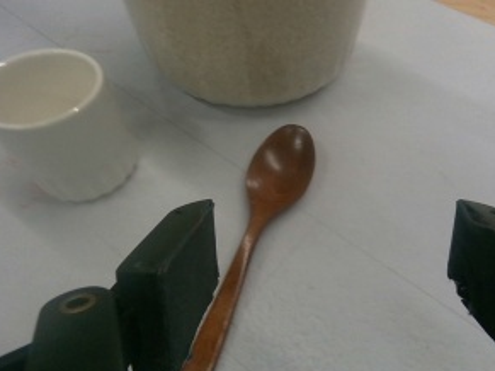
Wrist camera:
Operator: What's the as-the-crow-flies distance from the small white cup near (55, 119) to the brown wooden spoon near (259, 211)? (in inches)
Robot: Just about 4.5 inches.
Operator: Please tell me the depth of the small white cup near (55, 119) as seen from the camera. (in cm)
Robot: Maybe 17.9 centimetres.
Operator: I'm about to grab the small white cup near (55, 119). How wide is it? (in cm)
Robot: Best guess: 6.2 centimetres.
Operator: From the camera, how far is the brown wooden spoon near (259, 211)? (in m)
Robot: Depth: 0.225 metres.
